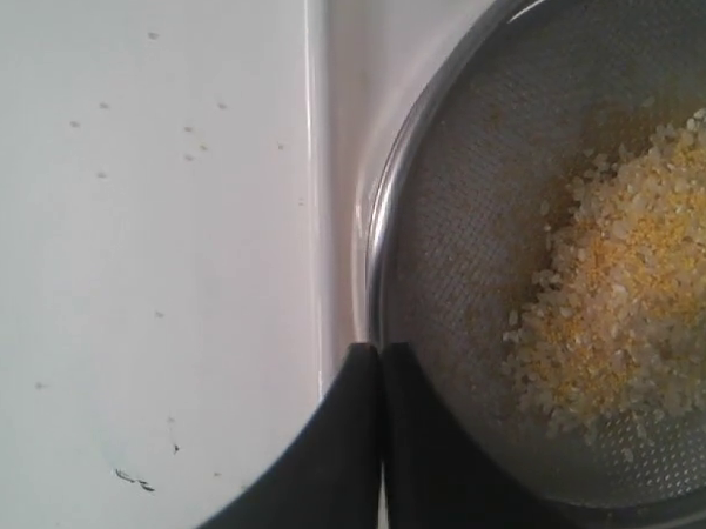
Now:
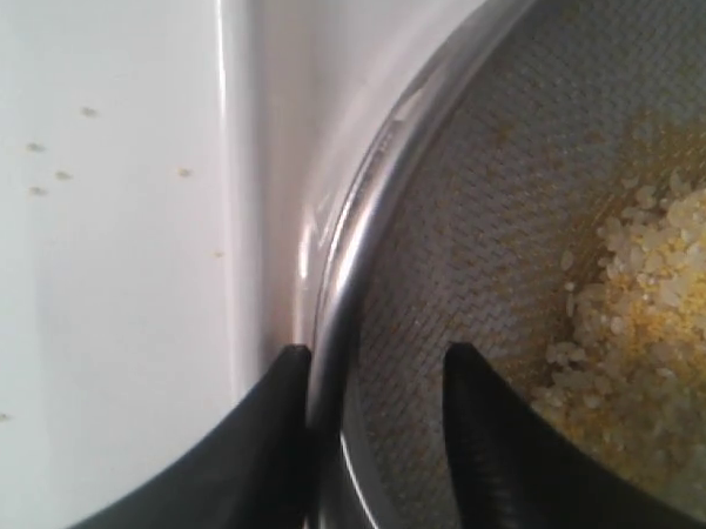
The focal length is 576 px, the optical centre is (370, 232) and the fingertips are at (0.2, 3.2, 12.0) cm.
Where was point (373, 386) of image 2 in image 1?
[406, 297]
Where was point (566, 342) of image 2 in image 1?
[546, 270]
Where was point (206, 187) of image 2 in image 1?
[294, 158]
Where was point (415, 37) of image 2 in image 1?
[434, 48]
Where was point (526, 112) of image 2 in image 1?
[512, 102]
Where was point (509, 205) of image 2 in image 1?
[502, 170]
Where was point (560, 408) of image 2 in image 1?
[543, 318]
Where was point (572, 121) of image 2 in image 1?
[546, 109]
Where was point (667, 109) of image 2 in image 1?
[616, 100]
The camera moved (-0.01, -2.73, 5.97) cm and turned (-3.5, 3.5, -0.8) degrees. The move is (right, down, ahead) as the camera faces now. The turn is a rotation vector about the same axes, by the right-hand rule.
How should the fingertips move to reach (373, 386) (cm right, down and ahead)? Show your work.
Match in image 1: (406, 297)
Lens distortion: small
With the camera's turn undone = (406, 297) rotated by (3.5, -3.5, 0.8) degrees = (370, 262)
Parallax in y = 262 − 386 = -124 px
Pixels from centre = 262 − 232 = 30 px
Depth = (focal length × move down − pixels from centre × move ahead) ÷ parallax = (576 × (-2.73) − 30 × 5.97) ÷ (-124) = (-1572.48 − 179.1) ÷ (-124) = -1751.58 ÷ (-124) = 14.1 cm
Right of the camera = (x − centre x) × depth ÷ focal length = (373 − 370) × 14.1 ÷ 576 = 0.1 cm
Down from the camera = (y − centre y) × depth ÷ focal length = (386 − 232) × 14.1 ÷ 576 = 3.8 cm
From the fingertips = (right, down, depth) − fingertips = (0.1, 3.8, 14.1) − (0.2, 3.2, 12.0) = (-0.1, 0.6, 2.1) cm
Is that point where the fingertips would close? no
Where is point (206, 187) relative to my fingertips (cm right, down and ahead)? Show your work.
Match in image 1: (294, 158)
Lens distortion: small
With the camera's turn undone = (294, 158) rotated by (3.5, -3.5, 0.8) degrees = (258, 120)
Parallax in y = 120 − 187 = -67 px
Pixels from centre = 120 − 232 = -112 px
Depth = (focal length × move down − pixels from centre × move ahead) ÷ parallax = (576 × (-2.73) − (-112) × 5.97) ÷ (-67) = (-1572.48 − (-668.64)) ÷ (-67) = -903.84 ÷ (-67) = 13.5 cm
Right of the camera = (x − centre x) × depth ÷ focal length = (206 − 370) × 13.5 ÷ 576 = -3.8 cm
Down from the camera = (y − centre y) × depth ÷ focal length = (187 − 232) × 13.5 ÷ 576 = -1.1 cm
From the fingertips = (right, down, depth) − fingertips = (-3.8, -1.1, 13.5) − (0.2, 3.2, 12.0) = (-4.0, -4.3, 1.5) cm
Is that point where the fingertips would close? no
